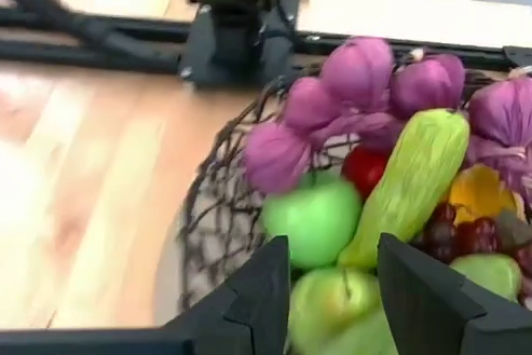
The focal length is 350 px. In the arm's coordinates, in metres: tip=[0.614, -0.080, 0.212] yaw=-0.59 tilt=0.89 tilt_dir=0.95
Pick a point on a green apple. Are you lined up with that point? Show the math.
Green apple: at (328, 305)
Where the gripper would land if lowered straight down: (311, 328)
Offset right in the picture: about 0.009 m
Offset up in the picture: about 0.011 m
Picture right, in the arm's axes = (cos(yaw), sin(yaw)) = (cos(-0.59), sin(-0.59)) = (0.831, -0.556)
Picture up, in the arm's axes = (-sin(yaw), cos(yaw)) = (0.556, 0.831)
Move = offset right * picture right + offset up * picture up = 0.009 * (0.831, -0.556) + 0.011 * (0.556, 0.831) = (0.014, 0.004) m
New position = tip + move = (0.614, -0.080) + (0.014, 0.004) = (0.628, -0.076) m
Distance to move = sqrt(0.014^2 + 0.004^2) = 0.015 m
Lined up (within 0.02 m)? 0.015 < 0.02, so yes
